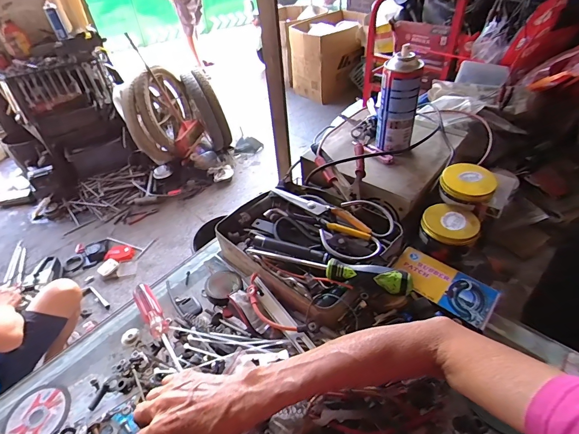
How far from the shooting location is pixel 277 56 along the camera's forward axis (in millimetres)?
519

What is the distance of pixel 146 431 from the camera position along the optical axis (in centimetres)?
32.5

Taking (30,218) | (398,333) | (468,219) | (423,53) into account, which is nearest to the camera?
(398,333)

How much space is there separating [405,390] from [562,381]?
0.165m

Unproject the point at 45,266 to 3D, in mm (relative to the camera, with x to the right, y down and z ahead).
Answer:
(-1326, 272, 1880)

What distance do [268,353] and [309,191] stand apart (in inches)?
12.35

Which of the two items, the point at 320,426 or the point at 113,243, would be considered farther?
the point at 113,243

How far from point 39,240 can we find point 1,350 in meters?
1.244

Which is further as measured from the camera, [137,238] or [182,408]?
[137,238]

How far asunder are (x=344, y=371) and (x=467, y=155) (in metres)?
0.645

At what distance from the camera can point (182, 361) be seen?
0.451 m

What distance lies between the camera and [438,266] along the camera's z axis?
53.0 centimetres

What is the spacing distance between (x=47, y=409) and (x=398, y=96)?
2.229 feet

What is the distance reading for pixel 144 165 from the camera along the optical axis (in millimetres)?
2669

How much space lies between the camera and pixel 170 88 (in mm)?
2633

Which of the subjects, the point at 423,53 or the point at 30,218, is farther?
the point at 30,218

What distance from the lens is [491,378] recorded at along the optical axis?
292 millimetres

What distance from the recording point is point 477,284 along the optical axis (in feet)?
1.646

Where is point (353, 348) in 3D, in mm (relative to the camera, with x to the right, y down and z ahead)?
(66, 135, 355)

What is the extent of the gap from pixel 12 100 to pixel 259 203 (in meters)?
2.358

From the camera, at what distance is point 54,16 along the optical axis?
205.5 cm

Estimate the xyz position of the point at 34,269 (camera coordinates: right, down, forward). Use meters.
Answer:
(-1.378, 0.283, 1.869)

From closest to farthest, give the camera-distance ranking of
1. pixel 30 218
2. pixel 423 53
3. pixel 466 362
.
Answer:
1. pixel 466 362
2. pixel 423 53
3. pixel 30 218
